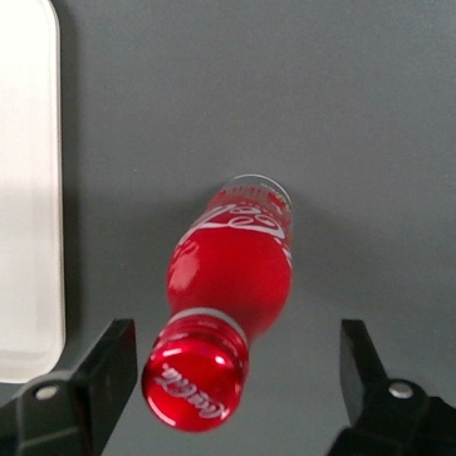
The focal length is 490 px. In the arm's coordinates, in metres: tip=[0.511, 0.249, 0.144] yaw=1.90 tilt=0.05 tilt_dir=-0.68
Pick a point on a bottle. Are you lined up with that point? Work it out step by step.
Bottle: pixel (229, 271)
Going straight down, the gripper lands at: (231, 338)
Error right in the picture ≈ -0.003 m
Error up in the picture ≈ 0.014 m
Picture right, in the arm's axes = (cos(yaw), sin(yaw)) = (cos(1.90), sin(1.90)) = (-0.323, 0.946)
Picture up, in the arm's axes = (-sin(yaw), cos(yaw)) = (-0.946, -0.323)
Move = error right × picture right + error up × picture up = -0.003 × (-0.323, 0.946) + 0.014 × (-0.946, -0.323) = (-0.012, -0.007) m
Target = tip + move = (0.511, 0.249) + (-0.012, -0.007) = (0.499, 0.242) m
Length of the move = √((-0.012)² + (-0.007)²) = 0.014 m
Lined up (within 0.02 m)? 0.014 < 0.02, so yes
